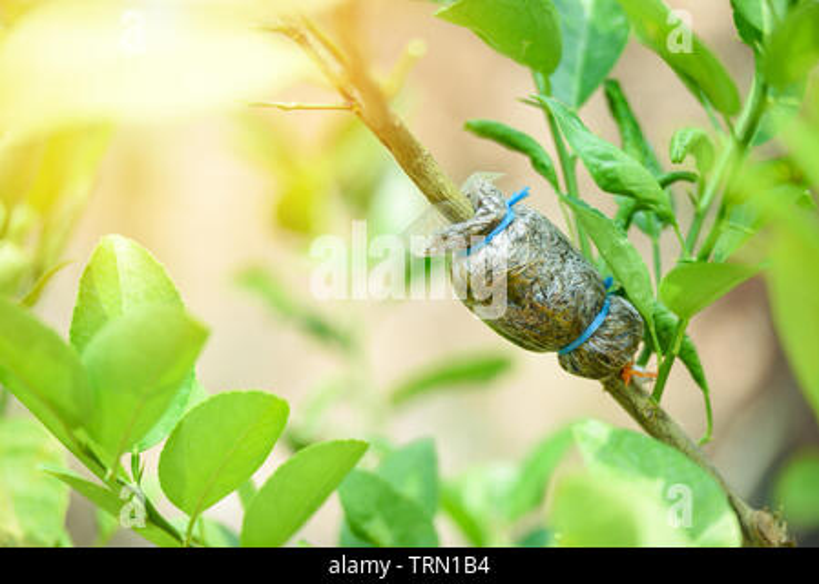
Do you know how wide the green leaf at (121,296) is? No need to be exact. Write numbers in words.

Four centimetres

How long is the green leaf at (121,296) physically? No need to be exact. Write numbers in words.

Eight centimetres

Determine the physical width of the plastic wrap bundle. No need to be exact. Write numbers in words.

Five centimetres

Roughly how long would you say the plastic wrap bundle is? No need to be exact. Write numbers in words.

Ten centimetres

